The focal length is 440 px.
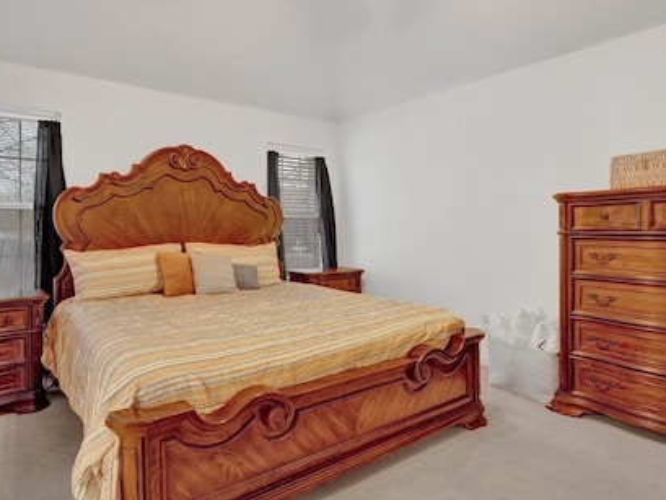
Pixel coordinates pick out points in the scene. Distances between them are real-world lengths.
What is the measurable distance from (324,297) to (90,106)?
2.50 meters

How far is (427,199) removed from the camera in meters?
4.38

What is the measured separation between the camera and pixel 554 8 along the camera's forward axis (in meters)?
3.10

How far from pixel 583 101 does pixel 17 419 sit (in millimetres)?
4427

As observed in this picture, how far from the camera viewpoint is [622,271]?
274cm

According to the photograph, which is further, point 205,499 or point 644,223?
point 644,223

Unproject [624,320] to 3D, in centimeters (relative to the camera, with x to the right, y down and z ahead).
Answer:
(166, 40, 272)

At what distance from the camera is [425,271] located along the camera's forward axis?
14.6ft

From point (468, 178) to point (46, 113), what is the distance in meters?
3.55

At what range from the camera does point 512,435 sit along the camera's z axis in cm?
264

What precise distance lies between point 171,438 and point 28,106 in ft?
9.95

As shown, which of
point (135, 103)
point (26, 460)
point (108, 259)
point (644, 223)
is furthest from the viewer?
point (135, 103)

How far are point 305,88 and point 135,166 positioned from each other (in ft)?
6.17

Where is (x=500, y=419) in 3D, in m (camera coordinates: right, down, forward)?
(1.02, 1.04, 2.86)

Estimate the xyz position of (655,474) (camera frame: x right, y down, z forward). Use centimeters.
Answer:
(151, 106, 226)

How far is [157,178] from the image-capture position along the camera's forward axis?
12.2 ft

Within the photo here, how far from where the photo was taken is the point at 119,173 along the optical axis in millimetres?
3608

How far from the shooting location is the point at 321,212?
5.10 meters

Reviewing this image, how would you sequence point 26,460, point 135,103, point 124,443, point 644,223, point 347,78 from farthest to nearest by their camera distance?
point 347,78 > point 135,103 > point 644,223 > point 26,460 > point 124,443

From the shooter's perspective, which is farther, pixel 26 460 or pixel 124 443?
pixel 26 460

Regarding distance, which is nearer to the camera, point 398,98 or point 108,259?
point 108,259

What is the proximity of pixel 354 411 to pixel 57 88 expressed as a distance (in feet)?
10.8

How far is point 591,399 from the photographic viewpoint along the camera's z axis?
2.87 meters
